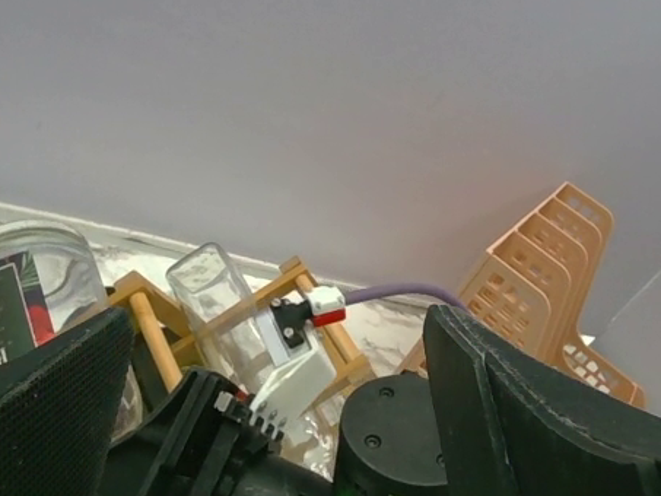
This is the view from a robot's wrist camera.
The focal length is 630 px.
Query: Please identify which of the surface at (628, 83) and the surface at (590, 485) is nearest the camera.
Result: the surface at (590, 485)
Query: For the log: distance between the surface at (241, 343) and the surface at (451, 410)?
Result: approx. 38.6 cm
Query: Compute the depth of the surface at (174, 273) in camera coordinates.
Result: approx. 51.8 cm
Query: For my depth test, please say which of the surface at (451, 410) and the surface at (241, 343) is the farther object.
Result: the surface at (241, 343)
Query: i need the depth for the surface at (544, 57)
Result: approx. 77.8 cm
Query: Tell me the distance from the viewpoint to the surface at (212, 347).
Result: approx. 48.9 cm
